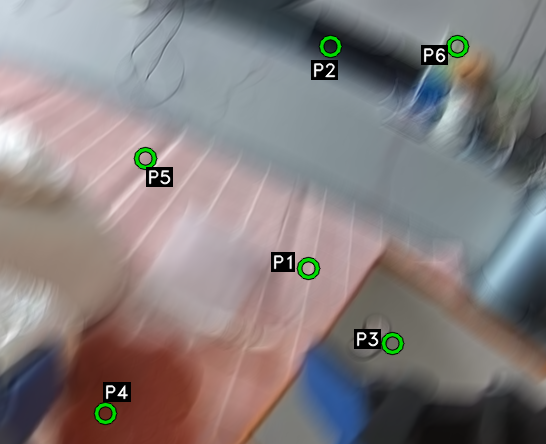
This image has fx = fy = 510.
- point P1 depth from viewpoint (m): 0.514
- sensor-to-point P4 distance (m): 0.260
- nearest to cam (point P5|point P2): point P5
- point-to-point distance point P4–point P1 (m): 0.290
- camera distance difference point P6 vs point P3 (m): 1.243
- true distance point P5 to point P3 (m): 0.347
